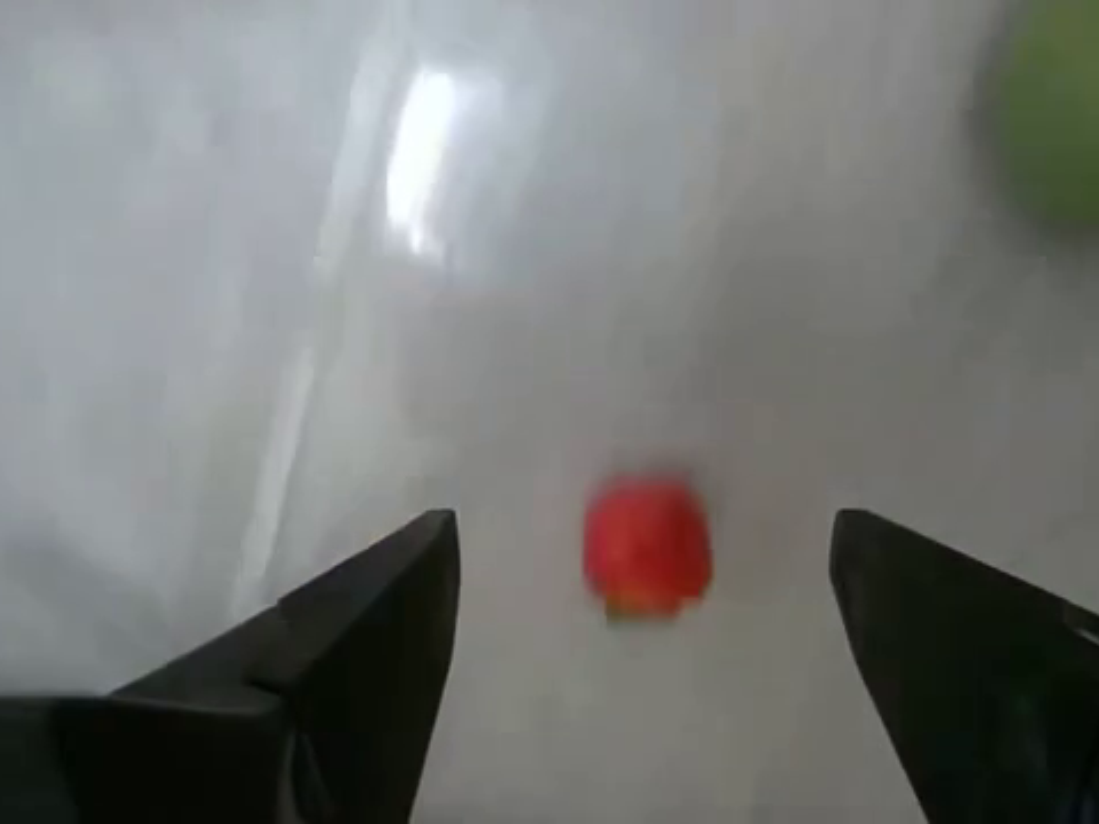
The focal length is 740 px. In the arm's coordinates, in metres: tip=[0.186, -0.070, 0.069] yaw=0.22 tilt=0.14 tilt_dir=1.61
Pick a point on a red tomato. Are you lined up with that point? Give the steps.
Red tomato: at (644, 545)
Spot straight below the gripper: (609, 421)
Error right in the picture ~ 0.008 m
Error up in the picture ~ -0.028 m
Picture right, in the arm's axes = (cos(yaw), sin(yaw)) = (cos(0.22), sin(0.22)) = (0.976, 0.218)
Picture up, in the arm's axes = (-sin(yaw), cos(yaw)) = (-0.218, 0.976)
Move = error right * picture right + error up * picture up = 0.008 * (0.976, 0.218) + (-0.028) * (-0.218, 0.976) = (0.014, -0.026) m
Target = tip + move = (0.186, -0.070) + (0.014, -0.026) = (0.200, -0.096) m
Length of the move = sqrt(0.014**2 + (-0.026)**2) = 0.030 m
Lined up (within 0.02 m)? 0.030 >= 0.02, so no
